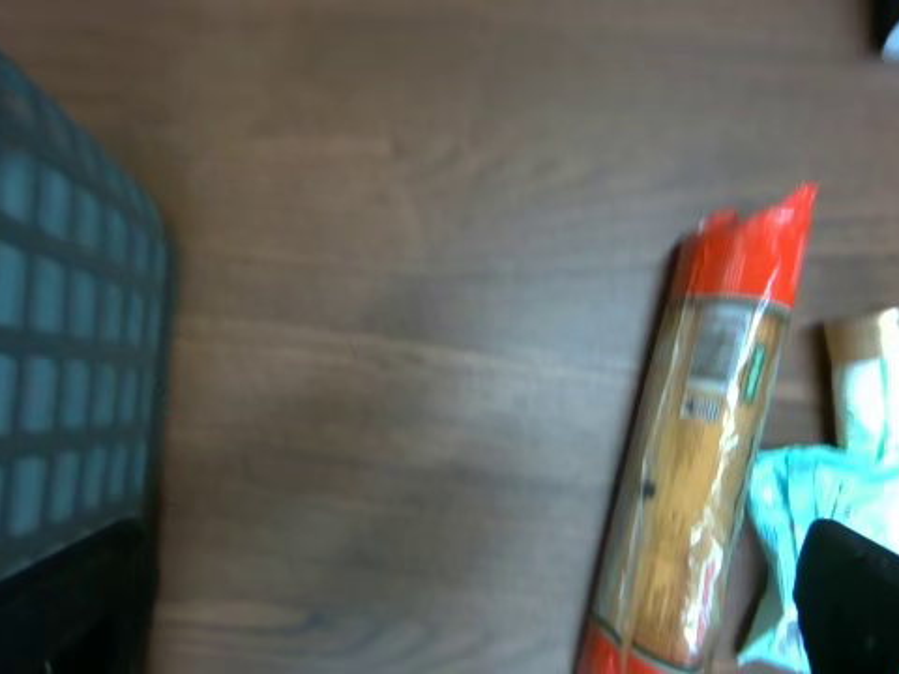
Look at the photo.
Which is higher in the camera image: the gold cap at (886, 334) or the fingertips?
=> the gold cap at (886, 334)
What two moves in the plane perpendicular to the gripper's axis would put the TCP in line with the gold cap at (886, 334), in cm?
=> 22.6 cm to the right and 6.8 cm down
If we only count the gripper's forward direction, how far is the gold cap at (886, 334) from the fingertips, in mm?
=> approx. 223 mm
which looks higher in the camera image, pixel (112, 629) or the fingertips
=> the fingertips
